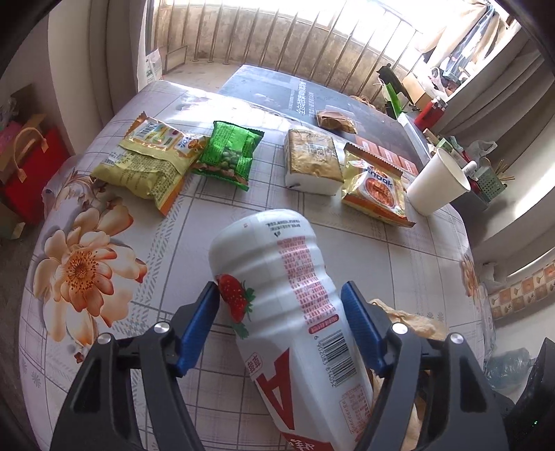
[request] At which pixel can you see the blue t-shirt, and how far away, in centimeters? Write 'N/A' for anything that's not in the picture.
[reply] N/A
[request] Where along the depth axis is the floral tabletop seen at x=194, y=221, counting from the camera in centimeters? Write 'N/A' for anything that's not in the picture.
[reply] Approx. 16.2 cm
